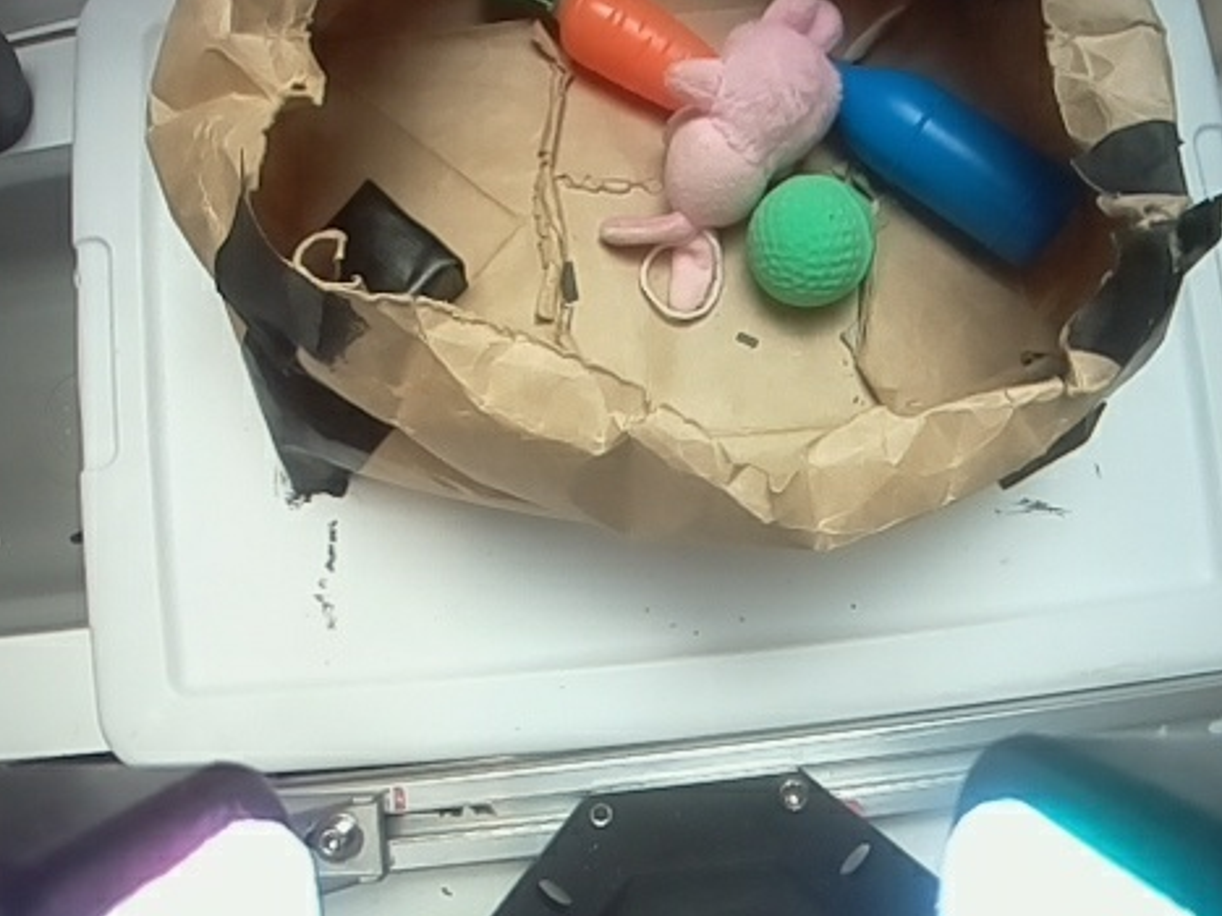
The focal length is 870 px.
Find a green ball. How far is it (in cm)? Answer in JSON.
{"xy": [812, 223], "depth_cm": 26.2}
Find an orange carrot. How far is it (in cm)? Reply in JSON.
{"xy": [621, 35], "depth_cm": 28.7}
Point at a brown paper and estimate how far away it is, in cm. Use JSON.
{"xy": [435, 119], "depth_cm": 30.8}
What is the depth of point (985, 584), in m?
0.289
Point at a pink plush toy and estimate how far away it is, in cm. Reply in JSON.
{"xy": [760, 105], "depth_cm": 26.4}
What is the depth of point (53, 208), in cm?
31.6
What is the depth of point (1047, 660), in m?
0.286
